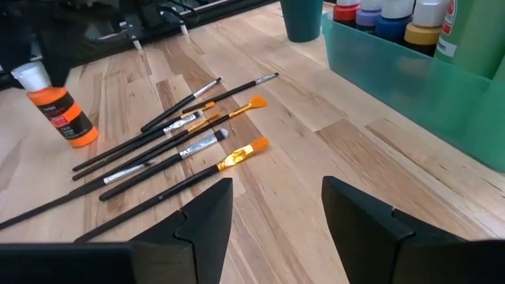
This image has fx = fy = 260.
**Question:** how far is the brushes near (x=170, y=162) off the gripper centerline, left or right, in inches? Tell me briefly.
**Answer:** Something like 3.9 inches left.

**Question:** Going 2 inches along the direction the fingers point: short of the brushes near (x=170, y=162) still? Reply YES or NO.
**Answer:** YES

